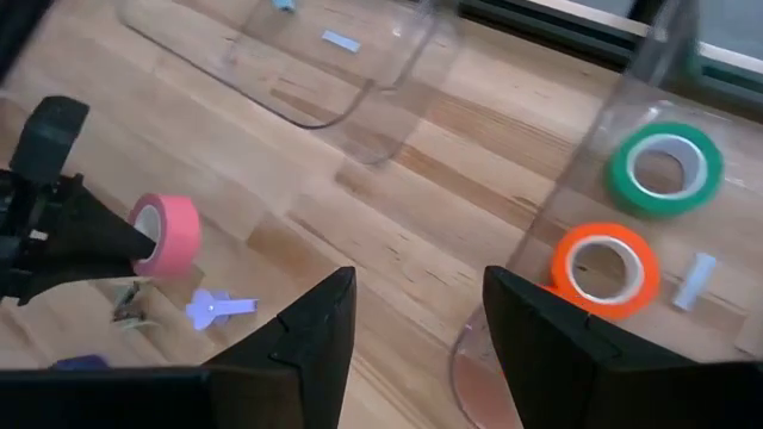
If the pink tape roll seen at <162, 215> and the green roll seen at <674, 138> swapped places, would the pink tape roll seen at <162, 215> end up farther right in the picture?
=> yes
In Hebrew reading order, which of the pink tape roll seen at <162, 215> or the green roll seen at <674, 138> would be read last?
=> the pink tape roll
